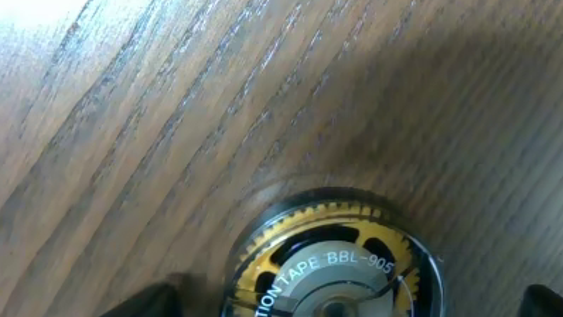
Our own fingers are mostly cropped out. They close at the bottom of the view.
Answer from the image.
Query: Depth to the tape near 330,295, please. [m] Digits only.
Result: 0.097
Query: To aim at the tape near 330,295, where should the TCP go, across and up or down in m? Digits only. Count right and down as positive.
Result: [-0.002, -0.001]
